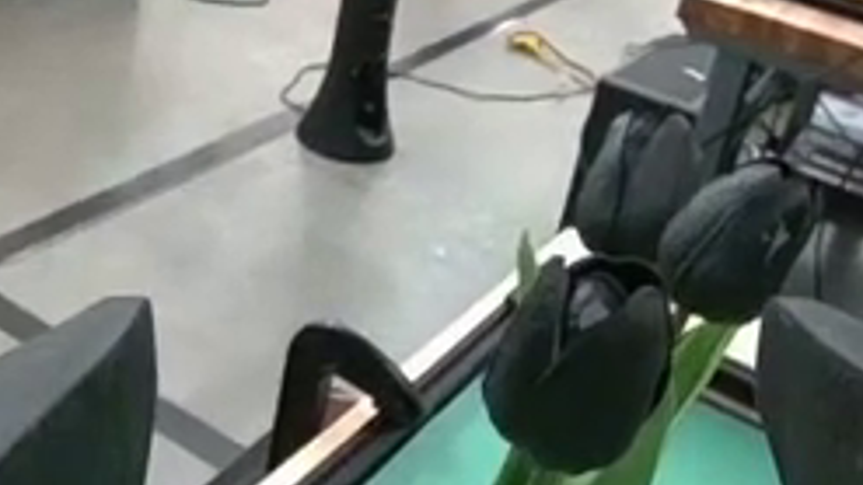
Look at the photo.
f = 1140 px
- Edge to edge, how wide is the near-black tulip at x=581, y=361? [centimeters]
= 3.3
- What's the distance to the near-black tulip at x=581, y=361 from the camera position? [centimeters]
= 22.0
